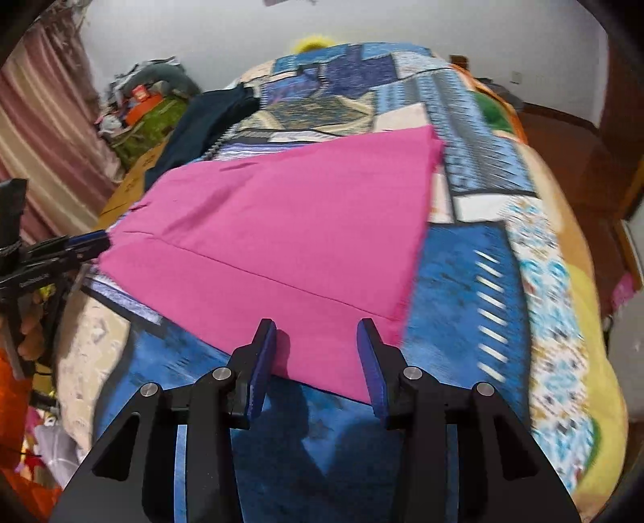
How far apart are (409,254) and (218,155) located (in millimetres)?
354

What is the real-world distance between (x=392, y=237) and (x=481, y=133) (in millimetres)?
236

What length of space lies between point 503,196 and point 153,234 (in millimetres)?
289

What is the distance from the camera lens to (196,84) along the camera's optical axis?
4.074 feet

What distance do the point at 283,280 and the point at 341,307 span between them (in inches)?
1.43

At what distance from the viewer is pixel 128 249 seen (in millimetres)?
168

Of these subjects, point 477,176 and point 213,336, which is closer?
point 213,336

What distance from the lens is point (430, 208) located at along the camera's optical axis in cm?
16.9

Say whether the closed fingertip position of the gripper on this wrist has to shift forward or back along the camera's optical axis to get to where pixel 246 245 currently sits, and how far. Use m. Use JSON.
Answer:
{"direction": "forward", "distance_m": 0.030}

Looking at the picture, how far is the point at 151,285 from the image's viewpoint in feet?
0.478

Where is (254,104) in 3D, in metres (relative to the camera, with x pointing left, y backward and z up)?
(0.143, -0.488, 0.387)

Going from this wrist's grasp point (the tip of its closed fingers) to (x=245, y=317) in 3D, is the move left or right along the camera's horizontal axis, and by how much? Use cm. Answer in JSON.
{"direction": "left", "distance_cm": 3.8}

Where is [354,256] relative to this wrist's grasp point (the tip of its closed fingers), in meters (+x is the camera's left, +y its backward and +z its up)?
(-0.022, -0.016, 0.043)

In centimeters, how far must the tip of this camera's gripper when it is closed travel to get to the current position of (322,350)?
1.7

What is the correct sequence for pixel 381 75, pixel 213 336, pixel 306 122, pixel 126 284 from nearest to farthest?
pixel 213 336 → pixel 126 284 → pixel 306 122 → pixel 381 75

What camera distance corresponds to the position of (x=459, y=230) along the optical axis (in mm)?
151

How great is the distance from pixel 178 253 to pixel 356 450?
16.5 centimetres

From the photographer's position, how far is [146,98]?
105.6 cm

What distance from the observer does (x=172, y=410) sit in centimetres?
6.2

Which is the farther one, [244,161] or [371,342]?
[244,161]

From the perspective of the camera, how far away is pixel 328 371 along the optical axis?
0.349 feet

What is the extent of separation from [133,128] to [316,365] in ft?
6.011

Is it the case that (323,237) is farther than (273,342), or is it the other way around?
(323,237)

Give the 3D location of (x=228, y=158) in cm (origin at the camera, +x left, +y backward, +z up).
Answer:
(13.5, -35.0, 17.2)

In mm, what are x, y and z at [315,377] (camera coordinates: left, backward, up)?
(0, -106, -50)

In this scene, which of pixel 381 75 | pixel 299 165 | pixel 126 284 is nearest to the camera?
pixel 126 284

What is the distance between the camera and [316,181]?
19.9cm
